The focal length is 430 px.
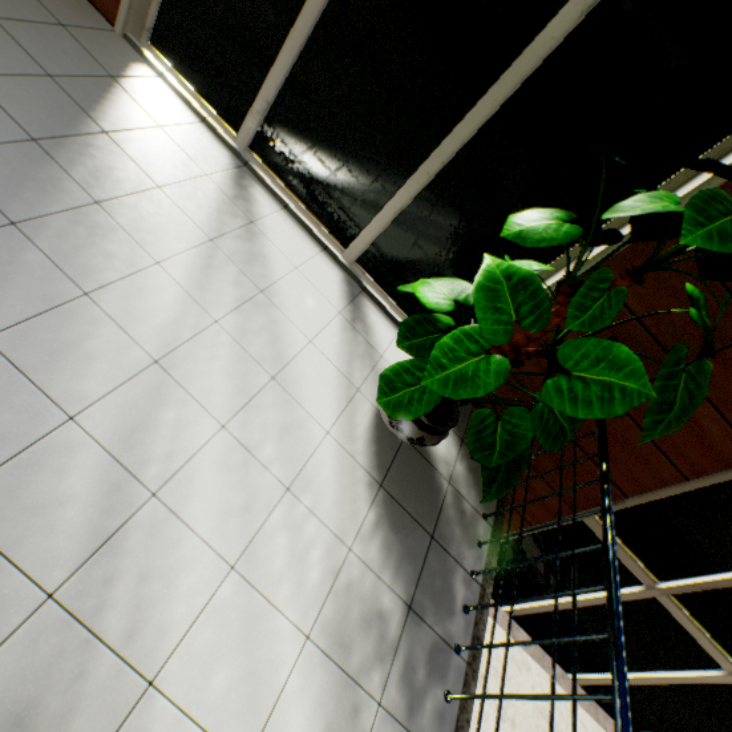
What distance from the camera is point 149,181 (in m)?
2.85

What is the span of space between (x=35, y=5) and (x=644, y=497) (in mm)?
6247

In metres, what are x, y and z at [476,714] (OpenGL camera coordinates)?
(1.13, -3.58, -4.51)

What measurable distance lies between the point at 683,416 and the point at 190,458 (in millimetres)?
2332

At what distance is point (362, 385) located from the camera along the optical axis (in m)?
3.21

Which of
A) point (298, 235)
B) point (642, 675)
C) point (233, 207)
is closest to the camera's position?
point (233, 207)

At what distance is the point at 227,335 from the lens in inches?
104

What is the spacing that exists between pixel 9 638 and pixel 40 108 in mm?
2925

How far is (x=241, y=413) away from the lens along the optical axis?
95.5 inches

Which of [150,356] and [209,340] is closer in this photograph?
[150,356]

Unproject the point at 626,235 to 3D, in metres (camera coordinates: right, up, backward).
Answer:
(1.72, 0.87, -2.86)

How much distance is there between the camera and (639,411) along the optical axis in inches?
137

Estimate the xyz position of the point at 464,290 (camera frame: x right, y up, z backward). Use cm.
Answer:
(57, 44, -249)

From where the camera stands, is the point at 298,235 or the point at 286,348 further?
the point at 298,235

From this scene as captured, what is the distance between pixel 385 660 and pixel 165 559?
4.17 feet

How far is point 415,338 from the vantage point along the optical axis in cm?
261

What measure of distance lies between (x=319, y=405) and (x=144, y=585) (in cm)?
140

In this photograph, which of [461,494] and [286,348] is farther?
[461,494]

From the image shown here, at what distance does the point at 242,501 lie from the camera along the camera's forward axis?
2.18m

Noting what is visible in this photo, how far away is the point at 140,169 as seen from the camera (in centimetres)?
285

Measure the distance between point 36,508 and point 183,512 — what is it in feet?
1.87

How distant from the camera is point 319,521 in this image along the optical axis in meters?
2.41

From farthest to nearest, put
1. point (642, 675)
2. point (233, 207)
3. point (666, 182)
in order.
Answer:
point (642, 675), point (233, 207), point (666, 182)
